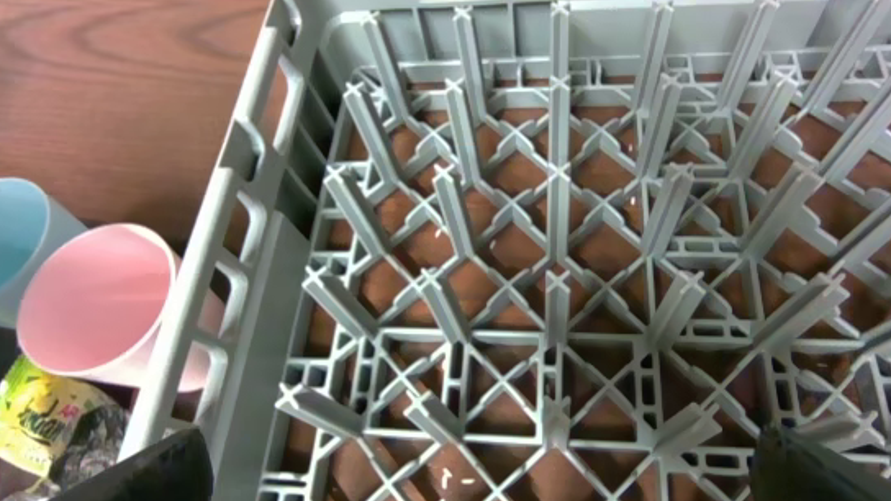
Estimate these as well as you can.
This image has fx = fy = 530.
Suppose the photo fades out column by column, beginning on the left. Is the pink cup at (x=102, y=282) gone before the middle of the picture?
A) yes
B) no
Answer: A
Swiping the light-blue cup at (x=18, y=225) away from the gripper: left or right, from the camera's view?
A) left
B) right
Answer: A
